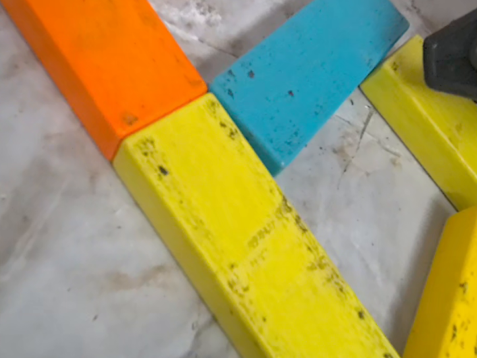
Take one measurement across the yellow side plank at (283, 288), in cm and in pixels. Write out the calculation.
Actual size ≈ 3.1 cm
Opposite edges: (224, 330), (329, 258)
Apparent size = sqrt((329 - 224)^2 + (330 - 258)^2) = 127 px
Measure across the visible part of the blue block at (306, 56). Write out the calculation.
Actual size ≈ 2.8 cm
Opposite edges: (282, 26), (343, 102)
Apparent size = sqrt((343 - 282)^2 + (102 - 26)^2) = 97 px
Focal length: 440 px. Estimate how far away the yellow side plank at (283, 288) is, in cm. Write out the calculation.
Distance = focal length * actual size / apparent size = 440 * 3.1 / 127 = 10.7 cm
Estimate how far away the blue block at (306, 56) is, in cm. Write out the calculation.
Distance = focal length * actual size / apparent size = 440 * 2.8 / 97 = 12.7 cm
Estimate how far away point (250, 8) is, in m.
0.15
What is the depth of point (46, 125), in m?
0.11
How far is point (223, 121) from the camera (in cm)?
11.3
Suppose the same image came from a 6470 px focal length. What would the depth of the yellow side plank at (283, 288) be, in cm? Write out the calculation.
Distance = focal length * actual size / apparent size = 6470 * 3.1 / 127 = 157.9 cm
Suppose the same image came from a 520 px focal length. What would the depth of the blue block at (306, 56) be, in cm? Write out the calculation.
Distance = focal length * actual size / apparent size = 520 * 2.8 / 97 = 15.0 cm
